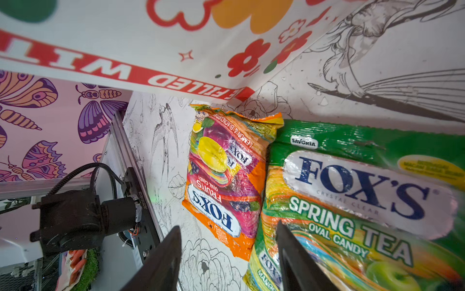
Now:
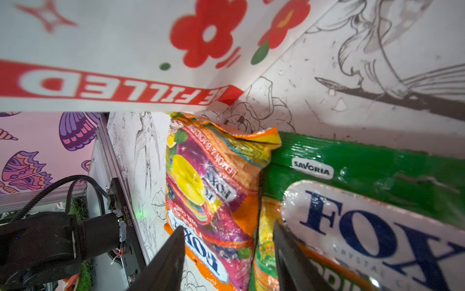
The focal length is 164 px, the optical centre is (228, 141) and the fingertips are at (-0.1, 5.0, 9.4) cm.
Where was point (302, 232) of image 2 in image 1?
[296, 184]
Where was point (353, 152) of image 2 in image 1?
[330, 129]
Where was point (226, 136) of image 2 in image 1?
[245, 120]
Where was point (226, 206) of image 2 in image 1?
[244, 169]
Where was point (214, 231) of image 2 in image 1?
[233, 190]
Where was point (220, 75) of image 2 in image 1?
[243, 80]
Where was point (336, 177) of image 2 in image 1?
[319, 147]
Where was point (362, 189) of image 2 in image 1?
[334, 152]
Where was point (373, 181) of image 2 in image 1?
[341, 147]
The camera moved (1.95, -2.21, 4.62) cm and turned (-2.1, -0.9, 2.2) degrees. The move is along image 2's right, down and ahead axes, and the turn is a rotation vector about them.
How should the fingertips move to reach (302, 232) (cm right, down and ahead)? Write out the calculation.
Match in image 1: (296, 184)
Lens distortion: small
Without the rotation = (296, 184) rotated by (2.1, 0.9, -2.2) degrees = (300, 175)
Disparity in y = 175 - 232 = -57 px
Pixels from centre = 175 - 141 = 34 px
Depth = (focal length * move down - pixels from centre * move ahead) / disparity = (164 * (-2.21) - 34 * 4.62) / (-57) = (-362.44 - 157.08) / (-57) = -519.52 / (-57) = 9.1 cm
Right of the camera ≈ 4.1 cm
Down from the camera ≈ 4.7 cm
From the fingertips = (right, down, depth) - fingertips = (4.1, 4.7, 9.1) - (-0.1, 5.0, 9.4) = (4.2, -0.3, -0.3) cm
Is that point where the fingertips would close? maybe
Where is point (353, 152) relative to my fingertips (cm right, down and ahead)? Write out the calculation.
Match in image 1: (330, 129)
Lens distortion: small
Without the rotation = (330, 129) rotated by (2.1, 0.9, -2.2) degrees = (333, 119)
Disparity in y = 119 - 152 = -33 px
Pixels from centre = 119 - 141 = -22 px
Depth = (focal length * move down - pixels from centre * move ahead) / disparity = (164 * (-2.21) - (-22) * 4.62) / (-33) = (-362.44 - (-101.64)) / (-33) = -260.8 / (-33) = 7.9 cm
Right of the camera = (x - centre x) * depth / focal length = (353 - 228) * 7.9 / 164 = 6.0 cm
Down from the camera = (y - centre y) * depth / focal length = (152 - 141) * 7.9 / 164 = 0.5 cm
From the fingertips = (right, down, depth) - fingertips = (6.0, 0.5, 7.9) - (-0.1, 5.0, 9.4) = (6.1, -4.5, -1.5) cm
Is that point where the fingertips would close? no
